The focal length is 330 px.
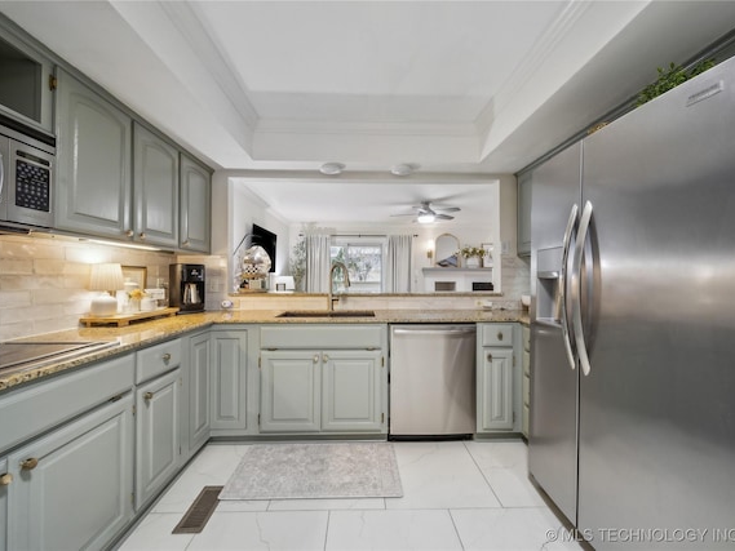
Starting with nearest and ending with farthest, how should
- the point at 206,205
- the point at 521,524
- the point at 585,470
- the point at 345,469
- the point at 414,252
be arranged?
1. the point at 585,470
2. the point at 521,524
3. the point at 345,469
4. the point at 206,205
5. the point at 414,252

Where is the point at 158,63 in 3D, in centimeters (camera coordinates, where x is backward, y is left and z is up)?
(-146, 92, 93)

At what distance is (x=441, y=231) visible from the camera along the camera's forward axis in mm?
7231

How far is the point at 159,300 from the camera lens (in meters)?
2.58

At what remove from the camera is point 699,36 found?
130cm

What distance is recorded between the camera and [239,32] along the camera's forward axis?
168cm

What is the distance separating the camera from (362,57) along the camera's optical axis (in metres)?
1.86

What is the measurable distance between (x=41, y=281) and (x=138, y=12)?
1356 mm

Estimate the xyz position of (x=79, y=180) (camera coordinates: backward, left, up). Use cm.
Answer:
(-150, 130, 43)

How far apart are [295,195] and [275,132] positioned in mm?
2226

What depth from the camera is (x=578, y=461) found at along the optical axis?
140cm

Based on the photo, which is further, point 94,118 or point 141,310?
point 141,310

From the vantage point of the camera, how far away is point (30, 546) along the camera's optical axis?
1.02 m

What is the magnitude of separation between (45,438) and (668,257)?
6.65 feet

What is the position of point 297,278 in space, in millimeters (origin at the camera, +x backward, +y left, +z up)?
(-6979, 1466, -53)

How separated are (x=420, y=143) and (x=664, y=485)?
2.42m

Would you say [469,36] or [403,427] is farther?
[403,427]

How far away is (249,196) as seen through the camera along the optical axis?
429 cm

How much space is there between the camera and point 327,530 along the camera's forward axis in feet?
5.13

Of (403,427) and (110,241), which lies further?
(403,427)

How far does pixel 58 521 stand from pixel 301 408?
1364mm

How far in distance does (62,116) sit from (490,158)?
2.56 m

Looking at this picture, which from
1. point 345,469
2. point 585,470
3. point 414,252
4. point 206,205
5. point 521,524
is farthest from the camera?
point 414,252
